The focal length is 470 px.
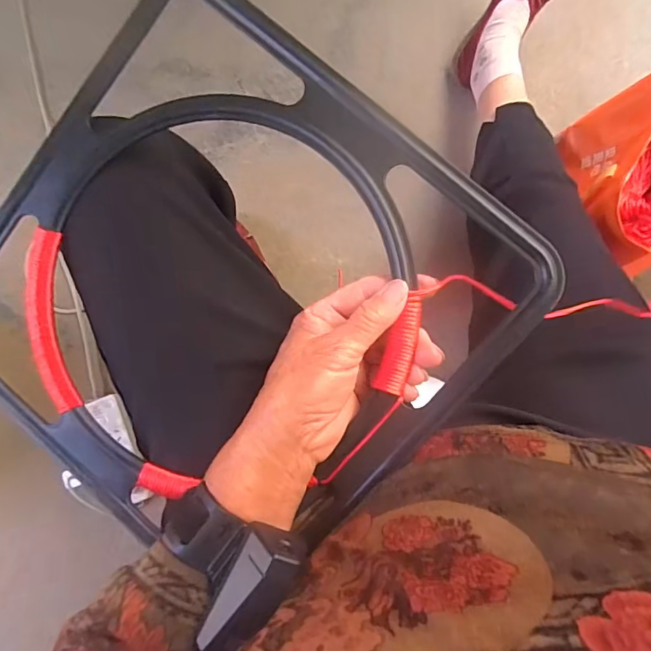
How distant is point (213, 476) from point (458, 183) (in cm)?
23.0

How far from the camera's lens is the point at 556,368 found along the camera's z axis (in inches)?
14.45

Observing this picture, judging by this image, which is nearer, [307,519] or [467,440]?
[467,440]

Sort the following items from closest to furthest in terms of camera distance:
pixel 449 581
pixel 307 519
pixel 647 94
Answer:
1. pixel 449 581
2. pixel 307 519
3. pixel 647 94

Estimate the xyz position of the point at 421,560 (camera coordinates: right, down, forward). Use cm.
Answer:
(4.6, 11.2, 21.7)

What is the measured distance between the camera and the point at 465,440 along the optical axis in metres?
0.285

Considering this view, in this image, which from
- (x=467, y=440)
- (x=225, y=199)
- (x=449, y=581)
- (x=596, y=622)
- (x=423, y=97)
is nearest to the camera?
(x=596, y=622)

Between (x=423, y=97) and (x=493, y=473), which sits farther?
(x=423, y=97)

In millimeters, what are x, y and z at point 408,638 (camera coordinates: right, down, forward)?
(32, 121, 175)

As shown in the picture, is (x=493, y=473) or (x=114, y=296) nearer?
(x=493, y=473)

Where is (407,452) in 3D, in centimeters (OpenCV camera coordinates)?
(5.3, 8.2, 29.8)

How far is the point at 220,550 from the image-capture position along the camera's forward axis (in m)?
0.266

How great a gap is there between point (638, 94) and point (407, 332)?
534 mm

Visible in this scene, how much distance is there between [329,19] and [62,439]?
87.9cm

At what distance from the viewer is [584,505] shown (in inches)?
8.45

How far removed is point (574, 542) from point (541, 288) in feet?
0.471

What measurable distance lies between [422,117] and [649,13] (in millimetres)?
480

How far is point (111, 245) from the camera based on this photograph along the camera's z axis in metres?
0.356

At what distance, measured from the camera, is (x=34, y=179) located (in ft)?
1.144

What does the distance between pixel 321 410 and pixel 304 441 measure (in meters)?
0.023

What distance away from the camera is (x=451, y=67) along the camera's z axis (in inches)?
34.99

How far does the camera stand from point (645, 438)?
1.108ft

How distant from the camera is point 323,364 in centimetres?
27.4
